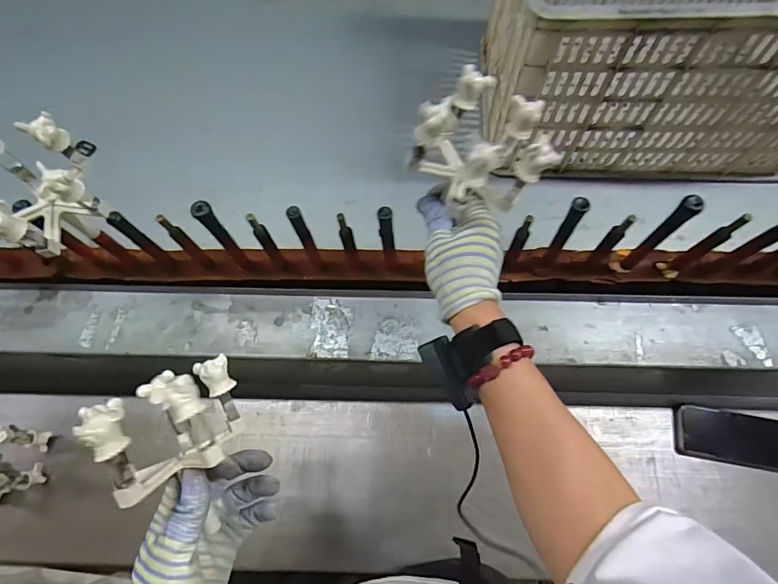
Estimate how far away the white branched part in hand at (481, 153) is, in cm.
38.8
